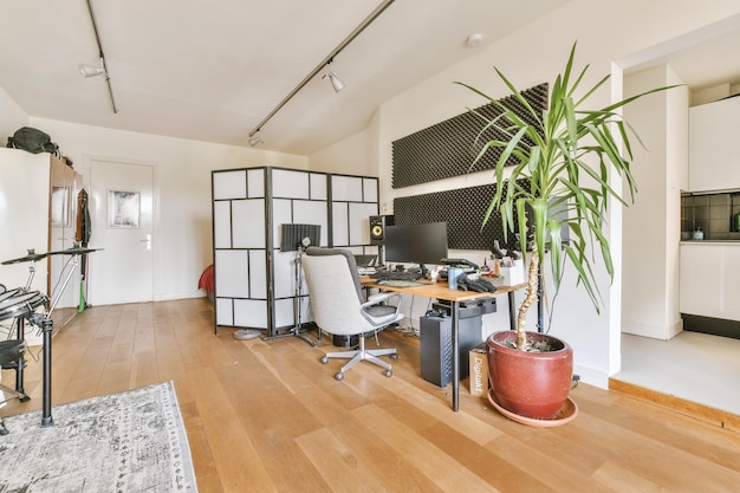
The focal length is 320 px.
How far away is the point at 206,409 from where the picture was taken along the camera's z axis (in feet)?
6.63

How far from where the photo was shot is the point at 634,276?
126 inches

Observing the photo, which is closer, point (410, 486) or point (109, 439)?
point (410, 486)

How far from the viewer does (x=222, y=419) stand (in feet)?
6.29

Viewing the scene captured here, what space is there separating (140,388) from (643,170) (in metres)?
4.73

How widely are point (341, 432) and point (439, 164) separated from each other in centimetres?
265

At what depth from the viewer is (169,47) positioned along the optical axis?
2.92 metres

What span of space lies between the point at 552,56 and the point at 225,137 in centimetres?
505

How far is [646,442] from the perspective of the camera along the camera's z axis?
5.41ft

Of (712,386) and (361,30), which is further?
(361,30)

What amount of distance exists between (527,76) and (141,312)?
5.57 metres

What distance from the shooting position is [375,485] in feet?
4.53

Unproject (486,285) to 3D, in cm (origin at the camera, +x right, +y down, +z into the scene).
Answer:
(76, 26, 209)

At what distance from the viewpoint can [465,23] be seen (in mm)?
2607

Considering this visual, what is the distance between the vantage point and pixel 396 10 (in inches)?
96.0

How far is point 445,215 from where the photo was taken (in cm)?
336

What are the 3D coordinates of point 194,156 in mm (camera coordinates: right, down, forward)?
(-3157, -1616, 5758)

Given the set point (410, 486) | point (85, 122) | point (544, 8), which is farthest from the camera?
point (85, 122)

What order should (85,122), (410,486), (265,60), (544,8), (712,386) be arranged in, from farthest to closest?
(85,122)
(265,60)
(544,8)
(712,386)
(410,486)

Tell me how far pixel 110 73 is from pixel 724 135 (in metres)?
6.19

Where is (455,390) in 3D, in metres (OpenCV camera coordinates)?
(0.53, 0.88, 1.96)

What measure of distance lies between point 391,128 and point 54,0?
10.2ft

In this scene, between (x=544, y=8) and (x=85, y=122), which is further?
(x=85, y=122)
